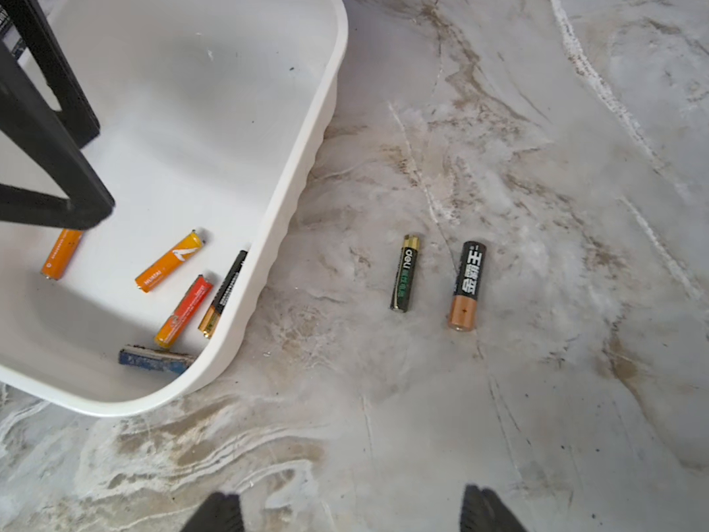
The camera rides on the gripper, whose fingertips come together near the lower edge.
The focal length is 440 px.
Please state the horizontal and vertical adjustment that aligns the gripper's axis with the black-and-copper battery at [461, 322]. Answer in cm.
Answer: 5.8 cm right and 5.1 cm down.
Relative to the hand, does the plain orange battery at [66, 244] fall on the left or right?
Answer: Left.
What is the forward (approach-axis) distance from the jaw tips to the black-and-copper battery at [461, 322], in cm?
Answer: About 14.5 cm.
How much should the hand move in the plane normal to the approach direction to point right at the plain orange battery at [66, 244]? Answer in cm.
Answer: 17.5 cm left and 2.3 cm down.
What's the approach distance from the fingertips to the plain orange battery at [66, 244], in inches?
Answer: About 7.0 in.
